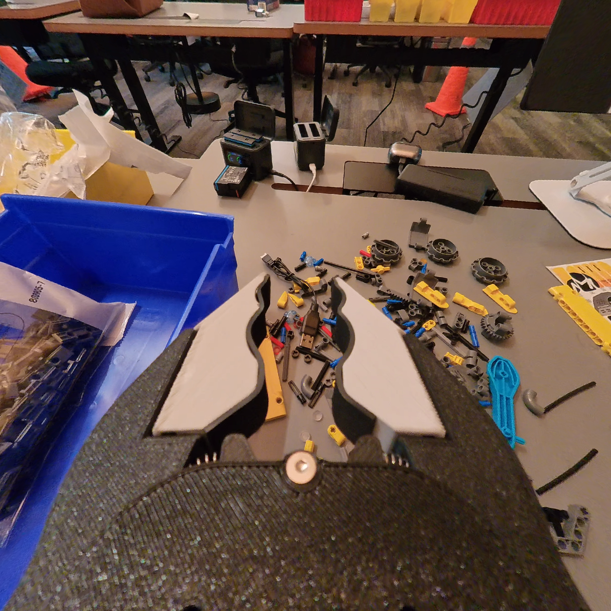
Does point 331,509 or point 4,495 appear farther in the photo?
point 4,495

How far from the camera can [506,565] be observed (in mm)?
40

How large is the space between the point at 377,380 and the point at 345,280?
0.787ft

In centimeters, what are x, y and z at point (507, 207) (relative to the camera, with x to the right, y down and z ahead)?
(31.0, -15.1, 39.5)

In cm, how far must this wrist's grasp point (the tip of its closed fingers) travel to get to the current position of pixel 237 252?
20.9

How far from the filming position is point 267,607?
0.120 ft

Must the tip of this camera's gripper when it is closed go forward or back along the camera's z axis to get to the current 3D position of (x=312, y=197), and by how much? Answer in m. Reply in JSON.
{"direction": "forward", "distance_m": 0.256}

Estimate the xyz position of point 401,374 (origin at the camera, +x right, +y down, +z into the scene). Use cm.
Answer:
(2.9, 2.1, 7.8)

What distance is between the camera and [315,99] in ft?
5.236

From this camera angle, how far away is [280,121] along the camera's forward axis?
2442mm

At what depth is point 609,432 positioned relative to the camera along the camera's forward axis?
0.694 ft

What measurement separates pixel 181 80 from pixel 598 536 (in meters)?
4.397

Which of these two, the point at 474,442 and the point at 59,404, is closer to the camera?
the point at 474,442

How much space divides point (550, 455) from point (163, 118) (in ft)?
10.999

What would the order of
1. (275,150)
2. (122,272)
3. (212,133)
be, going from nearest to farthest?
(122,272) < (275,150) < (212,133)

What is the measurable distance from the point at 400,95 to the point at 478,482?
3822 mm

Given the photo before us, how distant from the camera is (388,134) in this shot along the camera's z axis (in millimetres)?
2269

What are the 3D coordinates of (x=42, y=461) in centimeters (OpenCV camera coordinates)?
(-20.1, 11.9, 19.6)

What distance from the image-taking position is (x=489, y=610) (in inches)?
1.44

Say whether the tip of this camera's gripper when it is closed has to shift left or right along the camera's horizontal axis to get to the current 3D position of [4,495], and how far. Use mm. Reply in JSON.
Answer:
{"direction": "left", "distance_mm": 203}

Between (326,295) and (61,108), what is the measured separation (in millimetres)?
3832

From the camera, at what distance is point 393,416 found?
0.217ft

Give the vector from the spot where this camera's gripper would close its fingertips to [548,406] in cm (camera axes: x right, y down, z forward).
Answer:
(20.9, 10.2, 6.8)

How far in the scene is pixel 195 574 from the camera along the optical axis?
0.129ft

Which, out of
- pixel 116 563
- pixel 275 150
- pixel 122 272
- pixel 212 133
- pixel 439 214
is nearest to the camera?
pixel 116 563

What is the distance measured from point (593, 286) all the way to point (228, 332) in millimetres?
425

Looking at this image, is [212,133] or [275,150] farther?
[212,133]
